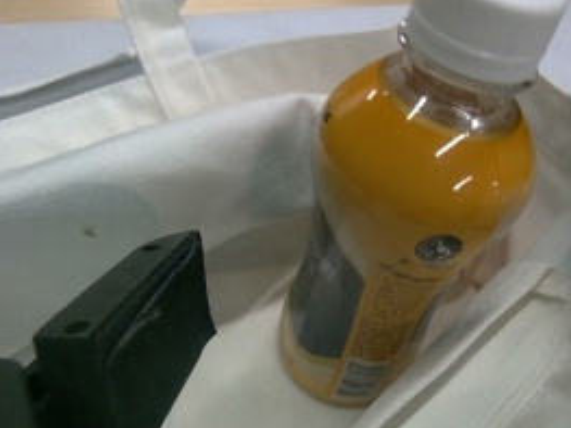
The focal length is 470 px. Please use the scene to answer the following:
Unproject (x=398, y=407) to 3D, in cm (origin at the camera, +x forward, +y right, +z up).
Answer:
(12.9, 3.2, -5.5)

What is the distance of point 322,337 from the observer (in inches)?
6.45

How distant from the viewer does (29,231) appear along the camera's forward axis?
0.464 ft

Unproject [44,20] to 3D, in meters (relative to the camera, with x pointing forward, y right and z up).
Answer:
(0.383, -0.177, 0.144)

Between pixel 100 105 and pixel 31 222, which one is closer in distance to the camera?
pixel 31 222

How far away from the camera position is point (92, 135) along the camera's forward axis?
9.03 inches

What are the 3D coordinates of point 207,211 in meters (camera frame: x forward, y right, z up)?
(0.173, -0.027, 0.001)

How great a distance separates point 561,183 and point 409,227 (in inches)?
3.68

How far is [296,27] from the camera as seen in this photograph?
0.392m

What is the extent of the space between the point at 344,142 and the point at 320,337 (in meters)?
0.082

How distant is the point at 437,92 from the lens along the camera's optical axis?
0.098 meters

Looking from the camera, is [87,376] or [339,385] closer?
[87,376]

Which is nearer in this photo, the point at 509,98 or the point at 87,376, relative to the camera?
the point at 87,376

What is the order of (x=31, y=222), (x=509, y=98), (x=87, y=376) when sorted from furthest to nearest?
(x=31, y=222)
(x=509, y=98)
(x=87, y=376)

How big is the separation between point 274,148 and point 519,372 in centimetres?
11.4

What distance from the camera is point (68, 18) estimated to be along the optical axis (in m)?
0.388

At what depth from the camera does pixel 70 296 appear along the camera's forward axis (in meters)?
0.161

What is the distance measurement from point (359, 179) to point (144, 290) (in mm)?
53

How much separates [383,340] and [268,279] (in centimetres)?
8.7

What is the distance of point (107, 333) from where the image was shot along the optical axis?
0.067 meters

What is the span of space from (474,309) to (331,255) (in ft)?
0.187

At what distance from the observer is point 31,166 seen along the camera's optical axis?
0.147 metres

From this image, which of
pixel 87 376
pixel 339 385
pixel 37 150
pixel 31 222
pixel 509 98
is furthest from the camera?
pixel 37 150
